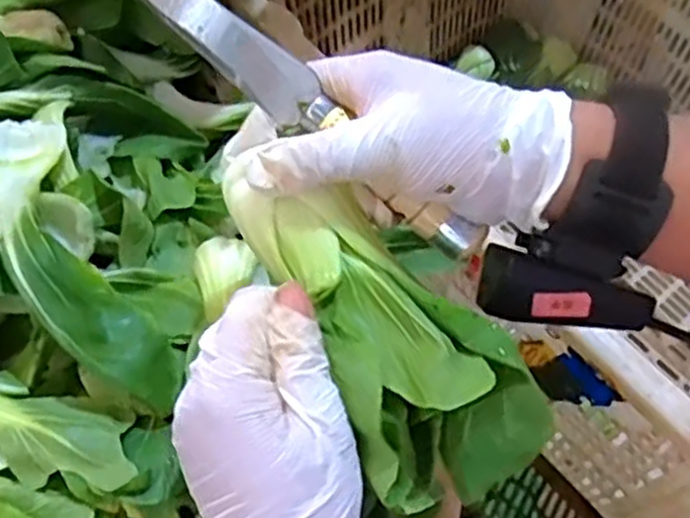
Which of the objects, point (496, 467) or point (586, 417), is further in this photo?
point (586, 417)

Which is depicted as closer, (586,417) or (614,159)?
(614,159)

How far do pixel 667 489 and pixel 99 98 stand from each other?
1.590 ft

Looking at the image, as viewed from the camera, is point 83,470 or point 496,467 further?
point 83,470

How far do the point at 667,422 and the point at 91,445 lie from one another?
0.33 metres

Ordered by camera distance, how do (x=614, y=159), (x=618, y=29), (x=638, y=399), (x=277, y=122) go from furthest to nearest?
(x=618, y=29) → (x=638, y=399) → (x=277, y=122) → (x=614, y=159)

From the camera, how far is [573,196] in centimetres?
29.0

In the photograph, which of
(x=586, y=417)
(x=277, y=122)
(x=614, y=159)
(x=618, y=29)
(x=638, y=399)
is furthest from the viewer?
(x=618, y=29)

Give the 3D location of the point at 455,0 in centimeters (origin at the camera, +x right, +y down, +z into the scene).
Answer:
(13.3, -31.3, 90.5)

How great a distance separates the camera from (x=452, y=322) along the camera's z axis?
299mm

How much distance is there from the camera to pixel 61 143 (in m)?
0.43

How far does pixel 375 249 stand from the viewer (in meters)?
0.31

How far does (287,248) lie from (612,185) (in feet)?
0.42

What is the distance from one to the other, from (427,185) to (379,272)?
1.62 inches

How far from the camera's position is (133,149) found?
0.47m

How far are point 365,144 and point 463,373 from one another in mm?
94

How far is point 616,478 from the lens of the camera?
618mm

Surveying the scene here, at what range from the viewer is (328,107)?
32.1 centimetres

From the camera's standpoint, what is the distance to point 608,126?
0.28 m

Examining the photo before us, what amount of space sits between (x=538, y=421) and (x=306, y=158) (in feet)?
0.45

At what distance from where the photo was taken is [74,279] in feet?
1.21

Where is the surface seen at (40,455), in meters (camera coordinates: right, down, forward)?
(-0.146, 0.094, 0.358)

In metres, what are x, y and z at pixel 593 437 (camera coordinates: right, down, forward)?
(0.198, 0.142, 0.604)
